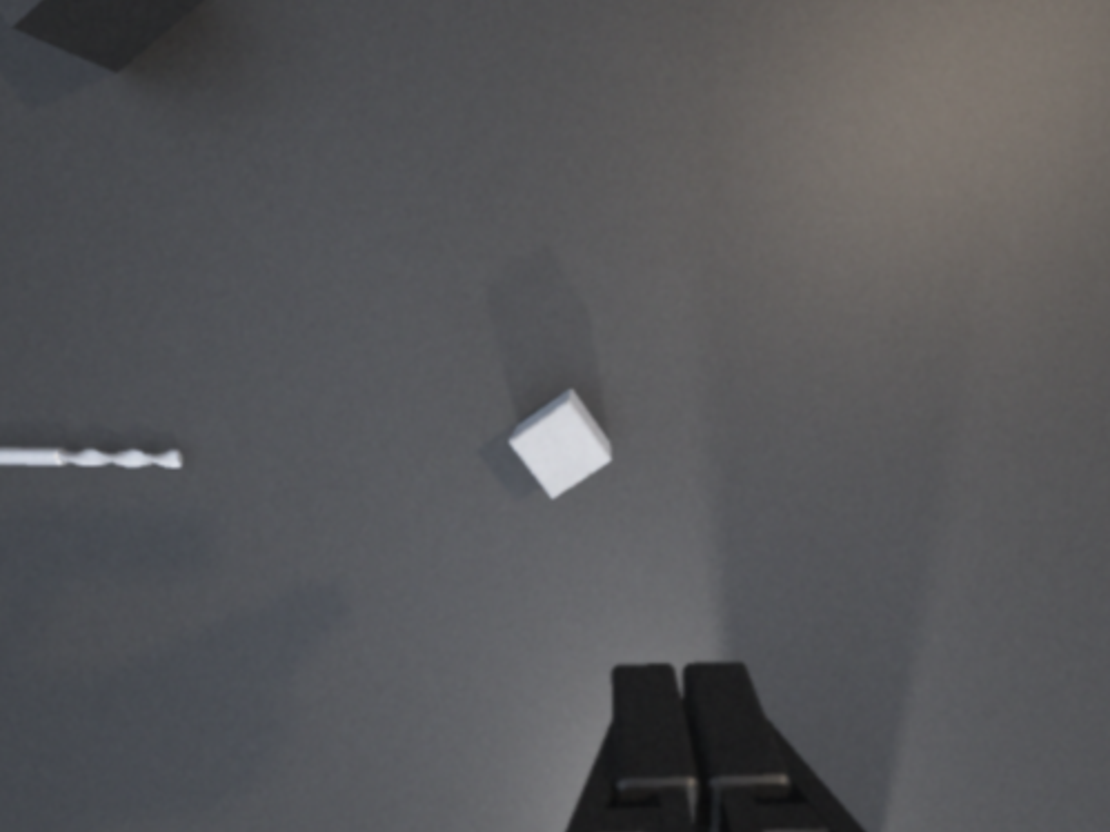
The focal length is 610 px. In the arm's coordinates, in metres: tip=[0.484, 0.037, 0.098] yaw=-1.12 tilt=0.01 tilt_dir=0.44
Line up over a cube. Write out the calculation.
Cube: pixel (561, 443)
Going straight down, the gripper lands at: (621, 421)
Gap right in the picture ≈ -0.025 m
Gap up in the picture ≈ -0.003 m
Picture right, in the arm's axes = (cos(yaw), sin(yaw)) = (cos(-1.12), sin(-1.12)) = (0.436, -0.900)
Picture up, in the arm's axes = (-sin(yaw), cos(yaw)) = (0.900, 0.436)
Move = gap right × picture right + gap up × picture up = -0.025 × (0.436, -0.900) + (-0.003) × (0.900, 0.436) = (-0.014, 0.021) m
Goal = tip + move = (0.484, 0.037) + (-0.014, 0.021) = (0.470, 0.058) m
Distance to move = √((-0.014)² + 0.021²) = 0.025 m
Lined up before moving (within 0.02 m)? 0.025 ≥ 0.02, so no
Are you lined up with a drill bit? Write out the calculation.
Drill bit: pixel (65, 457)
Going straight down, the gripper lands at: (621, 421)
Gap right in the picture ≈ -0.234 m
Gap up in the picture ≈ -0.008 m
Picture right, in the arm's axes = (cos(yaw), sin(yaw)) = (cos(-1.12), sin(-1.12)) = (0.436, -0.900)
Picture up, in the arm's axes = (-sin(yaw), cos(yaw)) = (0.900, 0.436)
Move = gap right × picture right + gap up × picture up = -0.234 × (0.436, -0.900) + (-0.008) × (0.900, 0.436) = (-0.109, 0.207) m
Goal = tip + move = (0.484, 0.037) + (-0.109, 0.207) = (0.375, 0.244) m
Distance to move = √((-0.109)² + 0.207²) = 0.234 m
Lined up (within 0.02 m)? 0.234 ≥ 0.02, so no
